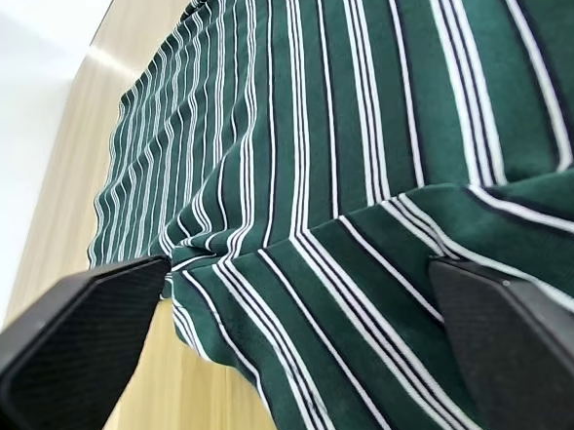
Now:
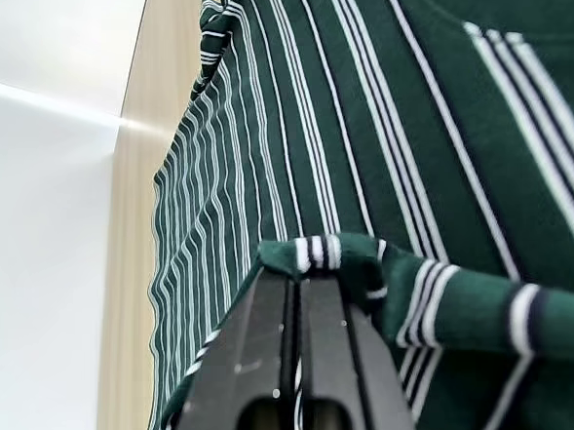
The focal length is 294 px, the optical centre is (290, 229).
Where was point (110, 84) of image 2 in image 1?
[88, 8]
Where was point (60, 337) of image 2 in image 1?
out of view
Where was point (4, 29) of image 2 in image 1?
out of view
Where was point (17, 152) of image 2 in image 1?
out of view
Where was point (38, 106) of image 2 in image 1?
[3, 10]
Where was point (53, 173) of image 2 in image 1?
[1, 81]
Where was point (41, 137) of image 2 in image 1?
out of view
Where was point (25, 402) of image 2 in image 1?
out of view
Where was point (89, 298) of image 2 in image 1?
[11, 223]
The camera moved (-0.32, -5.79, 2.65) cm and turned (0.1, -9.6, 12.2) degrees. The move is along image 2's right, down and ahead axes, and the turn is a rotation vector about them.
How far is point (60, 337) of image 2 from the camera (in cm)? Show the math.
Same point in image 1: out of view, so can't triangulate
Depth by eye ≈ 61.8 cm
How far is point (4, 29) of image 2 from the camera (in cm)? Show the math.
Same point in image 1: out of view, so can't triangulate
Depth by eye ≈ 61.4 cm
